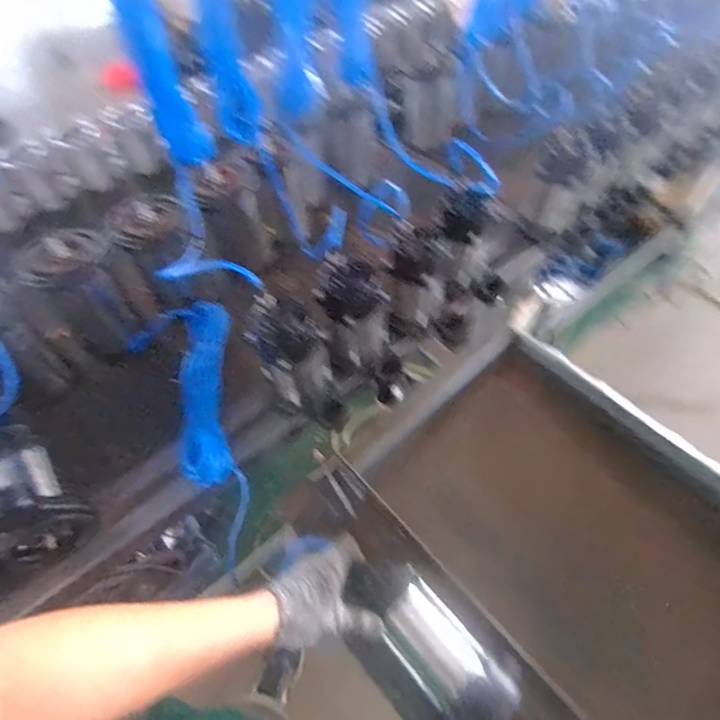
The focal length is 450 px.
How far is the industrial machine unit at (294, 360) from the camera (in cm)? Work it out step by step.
Opposite edges: (263, 292), (332, 429)
True span: about 24.4 cm
Span in the image = sqrt((332 - 263)^2 + (429 - 292)^2) = 153 px
Distance = focal length * true span / span in the image = 450 * 24.4 / 153 = 71.8 cm
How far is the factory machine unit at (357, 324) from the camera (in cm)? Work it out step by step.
Opposite edges: (339, 253), (346, 379)
True span: about 21.3 cm
Span in the image = sqrt((346 - 339)^2 + (379 - 253)^2) = 126 px
Distance = focal length * true span / span in the image = 450 * 21.3 / 126 = 76.1 cm
